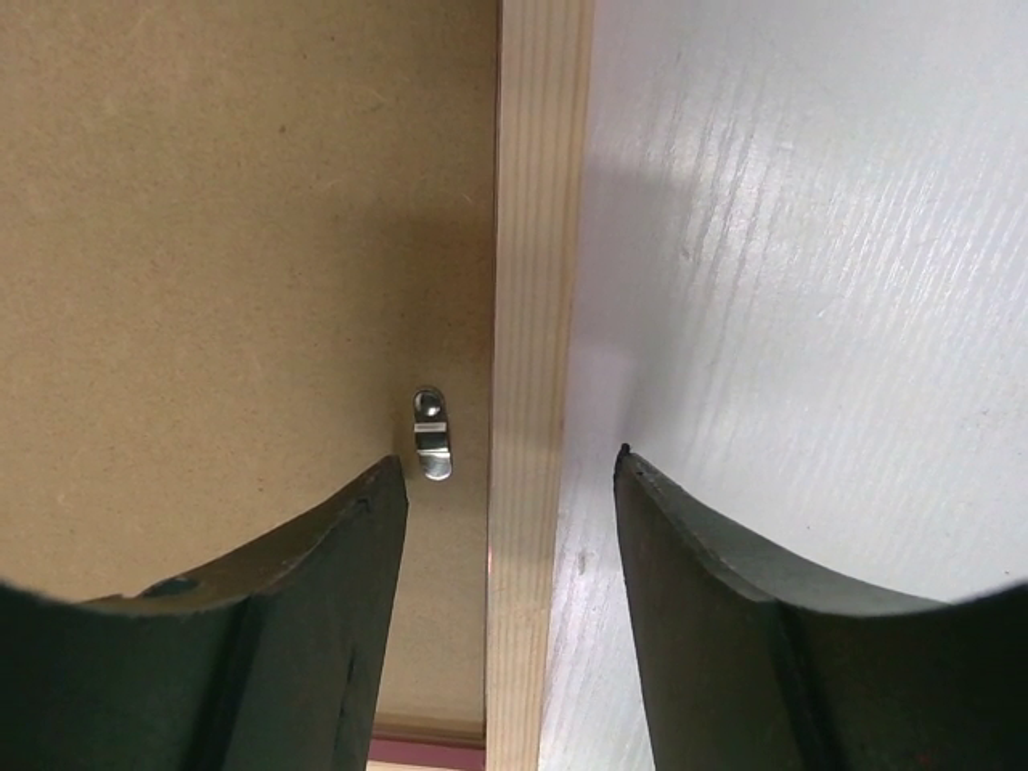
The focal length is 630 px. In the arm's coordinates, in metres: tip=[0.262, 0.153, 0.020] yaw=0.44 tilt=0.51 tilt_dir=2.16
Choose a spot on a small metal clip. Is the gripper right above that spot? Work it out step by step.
Small metal clip: pixel (429, 405)
Going straight down, the gripper lands at: (508, 462)
Error right in the picture ~ -0.021 m
Error up in the picture ~ 0.012 m
Picture right, in the arm's axes = (cos(yaw), sin(yaw)) = (cos(0.44), sin(0.44)) = (0.905, 0.426)
Picture up, in the arm's axes = (-sin(yaw), cos(yaw)) = (-0.426, 0.905)
Move = error right * picture right + error up * picture up = -0.021 * (0.905, 0.426) + 0.012 * (-0.426, 0.905) = (-0.024, 0.002) m
Target = tip + move = (0.262, 0.153) + (-0.024, 0.002) = (0.238, 0.155) m
Length of the move = sqrt((-0.024)**2 + 0.002**2) = 0.024 m
Lined up (within 0.02 m)? 0.024 >= 0.02, so no
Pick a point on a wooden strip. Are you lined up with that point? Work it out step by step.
Wooden strip: pixel (548, 36)
Going straight down, the gripper lands at: (508, 462)
Error right in the picture ~ 0.009 m
Error up in the picture ~ 0.093 m
Picture right, in the arm's axes = (cos(yaw), sin(yaw)) = (cos(0.44), sin(0.44)) = (0.905, 0.426)
Picture up, in the arm's axes = (-sin(yaw), cos(yaw)) = (-0.426, 0.905)
Move = error right * picture right + error up * picture up = 0.009 * (0.905, 0.426) + 0.093 * (-0.426, 0.905) = (-0.031, 0.088) m
Target = tip + move = (0.262, 0.153) + (-0.031, 0.088) = (0.231, 0.241) m
Length of the move = sqrt((-0.031)**2 + 0.088**2) = 0.093 m
Lined up (within 0.02 m)? 0.093 >= 0.02, so no
